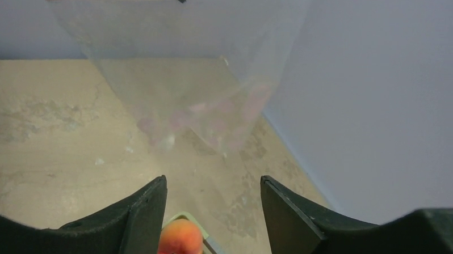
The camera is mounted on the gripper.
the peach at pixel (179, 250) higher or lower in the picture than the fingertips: lower
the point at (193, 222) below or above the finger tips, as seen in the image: below
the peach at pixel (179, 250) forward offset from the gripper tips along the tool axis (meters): 0.039
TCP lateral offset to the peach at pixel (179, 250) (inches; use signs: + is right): -2.1
